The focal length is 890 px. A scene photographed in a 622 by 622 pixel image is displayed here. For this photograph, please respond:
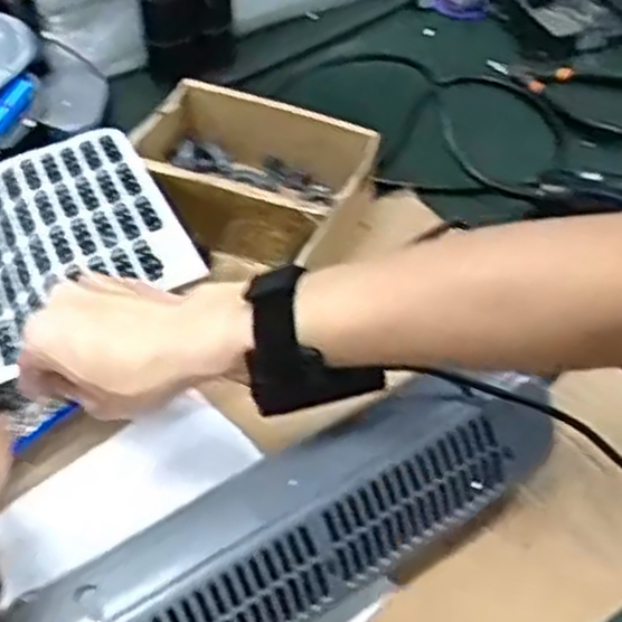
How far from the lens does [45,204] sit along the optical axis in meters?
0.58

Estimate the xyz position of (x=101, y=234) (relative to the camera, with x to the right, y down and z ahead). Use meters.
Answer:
(-0.134, -0.049, 0.559)

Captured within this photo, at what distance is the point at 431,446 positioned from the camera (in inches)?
18.14

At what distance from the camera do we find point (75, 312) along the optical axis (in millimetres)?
429

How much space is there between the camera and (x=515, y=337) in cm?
37.8

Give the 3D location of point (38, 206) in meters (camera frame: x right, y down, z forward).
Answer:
(-0.182, -0.070, 0.581)

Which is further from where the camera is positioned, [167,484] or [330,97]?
[330,97]

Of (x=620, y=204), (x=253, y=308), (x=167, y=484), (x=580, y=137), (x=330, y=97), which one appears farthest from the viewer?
(x=330, y=97)

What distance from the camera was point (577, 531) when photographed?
1.680 feet

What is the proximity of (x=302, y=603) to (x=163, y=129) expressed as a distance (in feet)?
1.30

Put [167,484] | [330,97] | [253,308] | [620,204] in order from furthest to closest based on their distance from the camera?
[330,97]
[620,204]
[167,484]
[253,308]

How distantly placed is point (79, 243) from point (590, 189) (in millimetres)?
370

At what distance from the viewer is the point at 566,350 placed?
0.38 m

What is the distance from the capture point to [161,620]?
0.40 meters

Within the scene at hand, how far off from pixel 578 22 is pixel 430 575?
0.59 metres

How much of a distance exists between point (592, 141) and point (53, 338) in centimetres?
50.6

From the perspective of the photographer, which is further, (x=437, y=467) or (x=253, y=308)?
(x=437, y=467)

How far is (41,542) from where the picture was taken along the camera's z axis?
490mm

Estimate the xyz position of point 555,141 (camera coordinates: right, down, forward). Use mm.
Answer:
(198, -138, 729)

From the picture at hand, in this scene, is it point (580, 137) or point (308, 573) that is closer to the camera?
point (308, 573)

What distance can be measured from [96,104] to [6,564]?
421mm

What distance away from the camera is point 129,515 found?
0.50 metres

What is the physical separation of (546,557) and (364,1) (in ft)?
2.00
